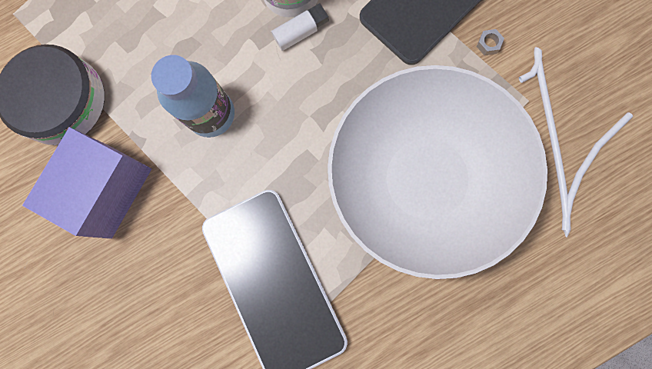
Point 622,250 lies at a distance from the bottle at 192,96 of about 14.6 inches.
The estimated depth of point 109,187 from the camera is 15.6 inches.
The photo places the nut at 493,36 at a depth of 17.4 inches.
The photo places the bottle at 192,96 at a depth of 14.5 inches.
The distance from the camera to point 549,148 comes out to 16.9 inches.
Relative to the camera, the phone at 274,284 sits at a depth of 16.4 inches.
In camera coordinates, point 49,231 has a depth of 17.5 inches.
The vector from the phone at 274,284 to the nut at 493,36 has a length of 11.5 inches.
